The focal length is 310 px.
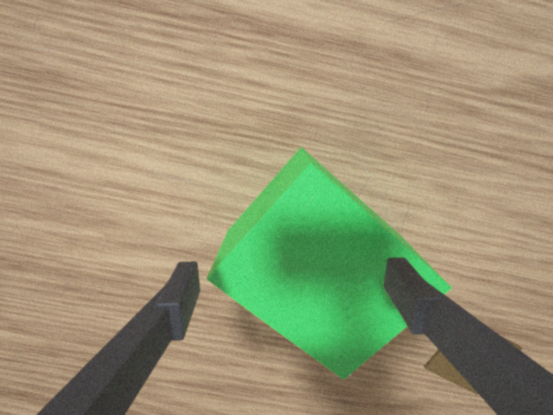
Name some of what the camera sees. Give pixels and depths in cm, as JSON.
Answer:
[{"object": "box", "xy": [316, 265], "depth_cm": 15.6}]

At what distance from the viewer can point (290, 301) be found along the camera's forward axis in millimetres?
162

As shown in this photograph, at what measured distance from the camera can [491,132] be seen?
0.204 meters

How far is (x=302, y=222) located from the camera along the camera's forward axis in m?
0.149

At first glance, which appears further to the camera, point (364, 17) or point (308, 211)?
point (364, 17)

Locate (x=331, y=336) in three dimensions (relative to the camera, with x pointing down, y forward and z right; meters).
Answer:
(0.070, 0.168, 0.030)

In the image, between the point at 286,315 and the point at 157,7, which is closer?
the point at 286,315

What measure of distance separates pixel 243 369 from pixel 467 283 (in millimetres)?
192

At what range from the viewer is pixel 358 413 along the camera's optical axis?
27.6 cm

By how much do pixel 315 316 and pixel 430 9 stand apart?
18.9 centimetres

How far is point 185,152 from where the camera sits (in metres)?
0.210

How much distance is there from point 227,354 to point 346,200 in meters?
0.185

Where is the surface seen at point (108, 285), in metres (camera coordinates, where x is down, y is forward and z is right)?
(0.061, 0.241, -0.130)

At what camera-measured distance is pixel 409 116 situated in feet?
0.661

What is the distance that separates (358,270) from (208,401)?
0.208 meters

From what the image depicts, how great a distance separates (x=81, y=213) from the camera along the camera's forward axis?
22.4 cm

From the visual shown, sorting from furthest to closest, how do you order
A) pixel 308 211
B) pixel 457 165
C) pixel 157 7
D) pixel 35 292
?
pixel 35 292, pixel 457 165, pixel 157 7, pixel 308 211

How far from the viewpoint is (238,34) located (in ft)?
0.618
